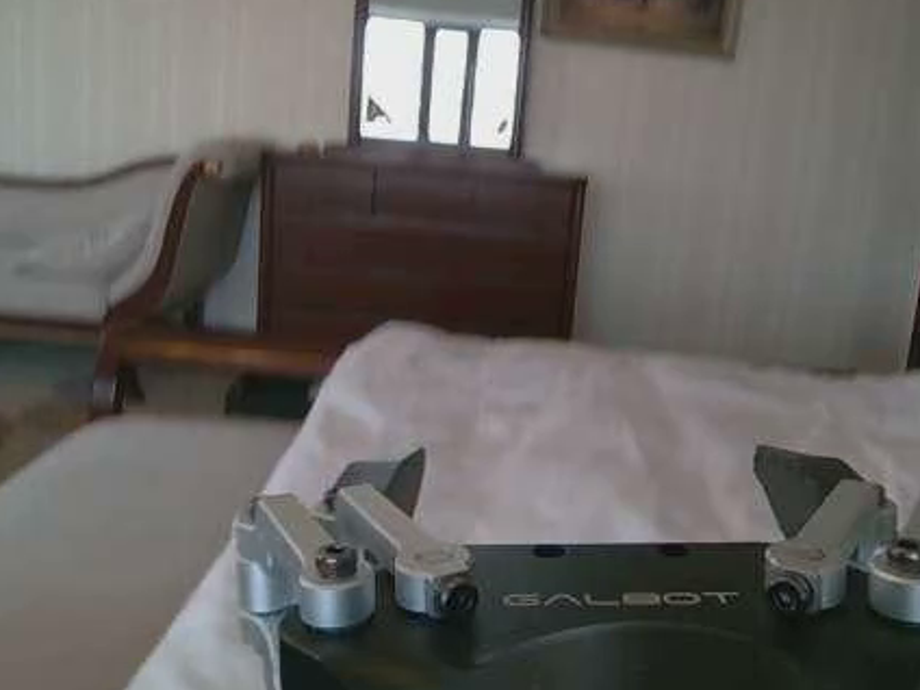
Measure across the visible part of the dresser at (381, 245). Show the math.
Physical size ≈ 113.3 cm
Edge pixels: (260, 241), (577, 252)
Apparent size = √((577 − 260)² + (252 − 241)²) = 317 px
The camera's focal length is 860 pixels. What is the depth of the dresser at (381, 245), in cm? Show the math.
Depth = focal length × physical size / apparent size = 860 × 113.3 / 317 = 307.4 cm
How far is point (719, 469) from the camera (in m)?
1.14
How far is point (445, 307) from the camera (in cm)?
311.7
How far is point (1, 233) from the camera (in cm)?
330.1
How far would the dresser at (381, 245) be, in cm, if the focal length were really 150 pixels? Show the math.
Depth = focal length × physical size / apparent size = 150 × 113.3 / 317 = 53.6 cm
